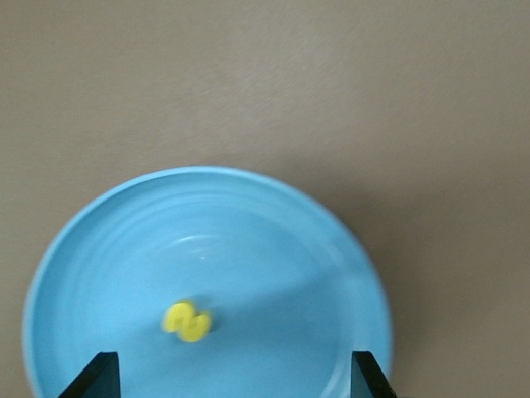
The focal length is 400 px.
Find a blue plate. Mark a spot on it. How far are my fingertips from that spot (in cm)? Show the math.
Where the fingertips would meet: at (236, 360), depth ≈ 16.4 cm
Blue plate: at (269, 258), depth ≈ 22.4 cm
Forward = object depth − fingertip depth = 22.4 − 16.4 = 6.0 cm
Right of the fingertips ≈ 1.5 cm
Down from the fingertips ≈ -3.6 cm
Distance = √(forward² + right² + down²) = √(6.0² + 1.5² + (-3.6)²) = 7.2 cm
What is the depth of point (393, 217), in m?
0.226
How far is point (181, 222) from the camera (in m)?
0.221
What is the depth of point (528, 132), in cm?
21.8
